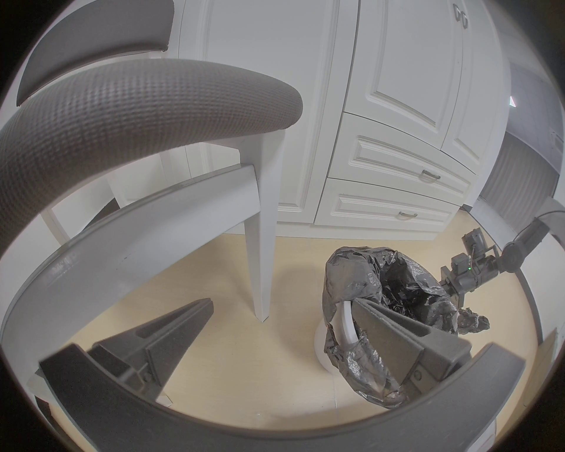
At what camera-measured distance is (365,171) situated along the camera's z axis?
0.41 meters

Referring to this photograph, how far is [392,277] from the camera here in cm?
24.5

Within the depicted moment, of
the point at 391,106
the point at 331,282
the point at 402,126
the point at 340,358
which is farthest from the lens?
the point at 402,126

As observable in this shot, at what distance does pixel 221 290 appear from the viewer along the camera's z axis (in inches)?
16.06

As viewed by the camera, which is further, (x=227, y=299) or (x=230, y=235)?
(x=230, y=235)

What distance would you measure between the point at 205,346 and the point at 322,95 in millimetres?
656

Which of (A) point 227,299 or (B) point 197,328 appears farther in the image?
(A) point 227,299

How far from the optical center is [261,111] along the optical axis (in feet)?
0.20

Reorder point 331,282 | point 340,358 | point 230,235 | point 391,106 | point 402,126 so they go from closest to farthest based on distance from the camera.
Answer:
1. point 340,358
2. point 331,282
3. point 391,106
4. point 402,126
5. point 230,235

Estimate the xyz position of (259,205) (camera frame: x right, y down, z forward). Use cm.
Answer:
(-1.8, -1.7, 12.3)

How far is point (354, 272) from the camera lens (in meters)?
0.19

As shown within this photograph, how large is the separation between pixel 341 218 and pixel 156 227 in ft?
1.78

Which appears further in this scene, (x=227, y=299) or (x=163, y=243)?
(x=227, y=299)

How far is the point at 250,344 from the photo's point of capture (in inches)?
12.14

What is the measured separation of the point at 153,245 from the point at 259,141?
0.09 metres

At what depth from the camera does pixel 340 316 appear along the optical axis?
0.16 meters

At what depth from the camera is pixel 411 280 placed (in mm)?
213

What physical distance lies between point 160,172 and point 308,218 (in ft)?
1.67

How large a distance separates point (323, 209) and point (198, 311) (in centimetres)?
47.7

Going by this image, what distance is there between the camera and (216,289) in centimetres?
40.7

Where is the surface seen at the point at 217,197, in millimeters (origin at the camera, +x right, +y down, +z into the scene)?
(-39, -18, 88)

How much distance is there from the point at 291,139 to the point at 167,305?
1.863 feet

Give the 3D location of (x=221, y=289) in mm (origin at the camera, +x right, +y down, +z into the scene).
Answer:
(-174, 184, 408)
